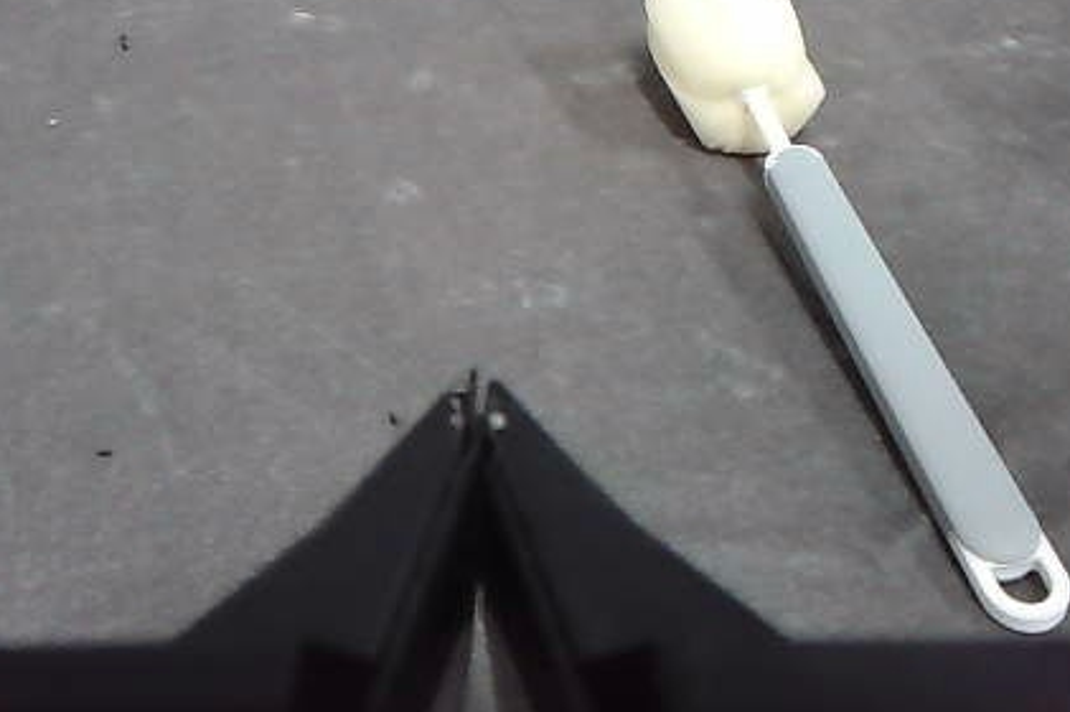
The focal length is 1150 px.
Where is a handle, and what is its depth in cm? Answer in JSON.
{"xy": [992, 527], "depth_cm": 25.4}
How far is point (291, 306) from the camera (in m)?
0.335
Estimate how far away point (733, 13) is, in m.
0.398
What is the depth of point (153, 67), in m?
0.467
